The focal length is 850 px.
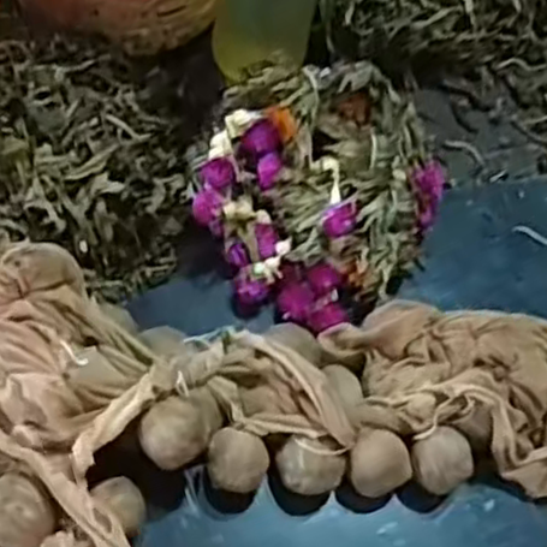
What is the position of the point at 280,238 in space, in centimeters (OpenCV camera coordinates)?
(0.3, -1.7, 47.7)

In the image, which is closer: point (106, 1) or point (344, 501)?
point (344, 501)

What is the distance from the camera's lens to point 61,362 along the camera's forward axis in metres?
0.378

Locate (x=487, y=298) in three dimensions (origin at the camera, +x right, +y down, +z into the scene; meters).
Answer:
(0.122, 0.017, 0.506)

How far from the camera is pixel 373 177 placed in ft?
1.590

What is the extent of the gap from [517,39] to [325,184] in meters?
0.211

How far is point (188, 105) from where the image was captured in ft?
1.786

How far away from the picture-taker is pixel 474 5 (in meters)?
0.577

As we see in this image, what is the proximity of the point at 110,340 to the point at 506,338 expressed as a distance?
0.202 meters

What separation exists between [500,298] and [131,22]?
0.277m

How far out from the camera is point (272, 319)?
0.483 meters

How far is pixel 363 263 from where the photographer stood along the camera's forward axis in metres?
0.477

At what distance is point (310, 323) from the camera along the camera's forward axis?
18.78 inches

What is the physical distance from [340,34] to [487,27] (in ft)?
0.306

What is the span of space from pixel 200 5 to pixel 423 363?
0.273 m

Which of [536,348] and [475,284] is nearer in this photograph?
[536,348]

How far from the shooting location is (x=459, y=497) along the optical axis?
44.0 centimetres

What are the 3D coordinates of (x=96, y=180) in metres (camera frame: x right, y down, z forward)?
(-0.094, -0.048, 0.457)

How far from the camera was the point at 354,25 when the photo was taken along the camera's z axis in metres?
0.586

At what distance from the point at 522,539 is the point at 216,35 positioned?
35.8 cm
